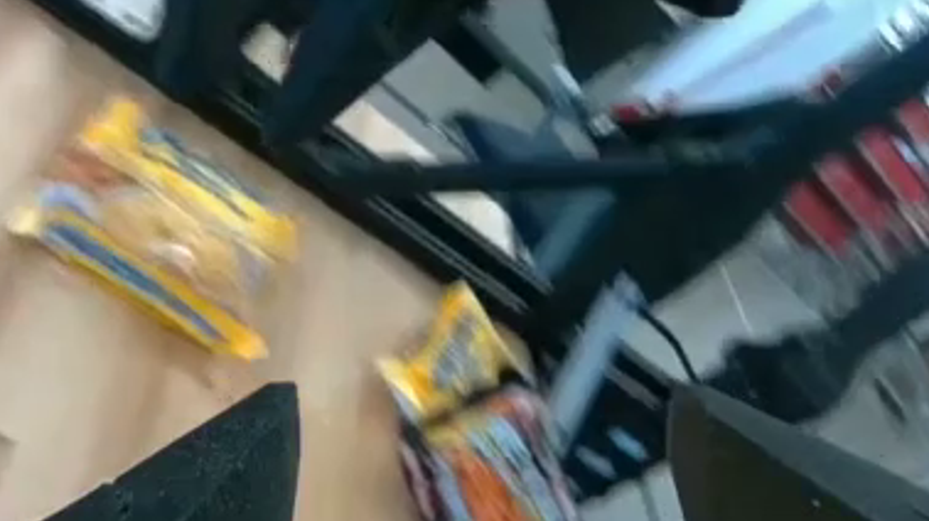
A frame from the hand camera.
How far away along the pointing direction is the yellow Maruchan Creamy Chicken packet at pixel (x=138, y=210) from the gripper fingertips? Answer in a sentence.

Ignoring sideways offset, the yellow Maruchan Creamy Chicken packet at pixel (x=138, y=210) is ahead of the fingertips along the tool axis by 289 mm.

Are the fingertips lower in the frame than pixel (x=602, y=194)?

Yes.

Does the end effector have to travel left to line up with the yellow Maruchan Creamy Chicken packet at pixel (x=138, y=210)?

Yes.

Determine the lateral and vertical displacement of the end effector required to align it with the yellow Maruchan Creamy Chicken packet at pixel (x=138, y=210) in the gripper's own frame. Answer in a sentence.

To center the yellow Maruchan Creamy Chicken packet at pixel (x=138, y=210) on the tool axis, the gripper moves 149 mm to the left and 48 mm down.

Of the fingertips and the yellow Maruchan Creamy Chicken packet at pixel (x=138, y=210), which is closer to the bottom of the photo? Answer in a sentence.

The fingertips are closer to the bottom edge than the yellow Maruchan Creamy Chicken packet at pixel (x=138, y=210).

